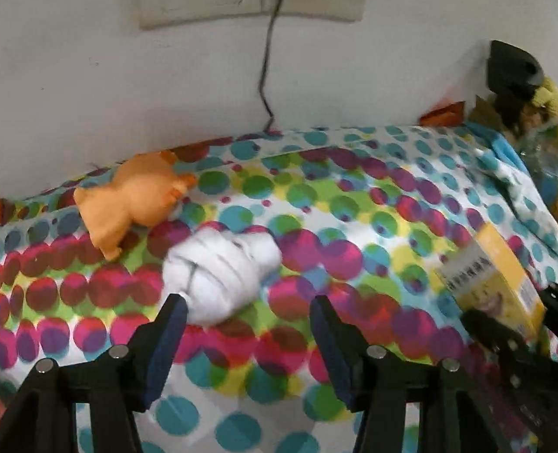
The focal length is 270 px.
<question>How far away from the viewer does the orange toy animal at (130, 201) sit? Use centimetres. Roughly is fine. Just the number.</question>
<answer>14</answer>
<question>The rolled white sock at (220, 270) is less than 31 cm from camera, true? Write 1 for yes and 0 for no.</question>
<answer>1</answer>
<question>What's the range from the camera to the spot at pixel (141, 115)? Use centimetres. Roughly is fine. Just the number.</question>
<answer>18</answer>
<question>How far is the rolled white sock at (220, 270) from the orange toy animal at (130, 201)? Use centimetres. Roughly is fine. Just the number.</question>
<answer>7</answer>
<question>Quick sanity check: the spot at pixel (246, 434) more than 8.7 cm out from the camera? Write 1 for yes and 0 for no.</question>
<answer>1</answer>
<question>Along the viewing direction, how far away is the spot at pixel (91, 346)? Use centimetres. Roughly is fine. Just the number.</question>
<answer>12</answer>
